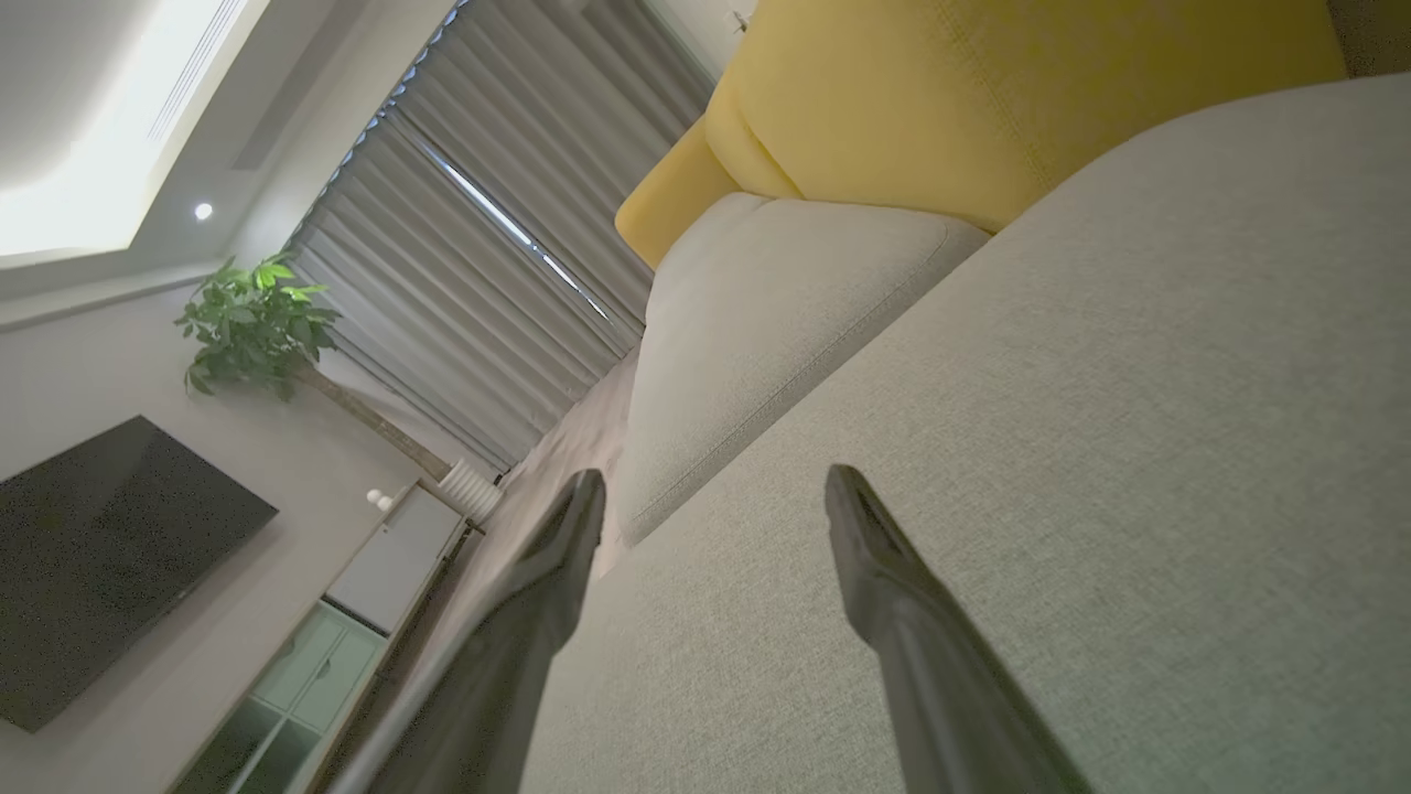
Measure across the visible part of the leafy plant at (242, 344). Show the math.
True size ~ 77.4 cm
Opposite edges: (202, 392), (298, 280)
Size in the image = sqrt((298 - 202)**2 + (392 - 280)**2) = 148 px
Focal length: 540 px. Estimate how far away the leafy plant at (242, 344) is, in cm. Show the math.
Depth = focal length * true size / size in the image = 540 * 77.4 / 148 = 282.4 cm
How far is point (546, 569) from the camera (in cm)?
8.2
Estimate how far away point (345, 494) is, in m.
2.959
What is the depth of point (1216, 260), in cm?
23.1
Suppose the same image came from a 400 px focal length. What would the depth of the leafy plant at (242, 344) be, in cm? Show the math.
Depth = focal length * true size / size in the image = 400 * 77.4 / 148 = 209.2 cm
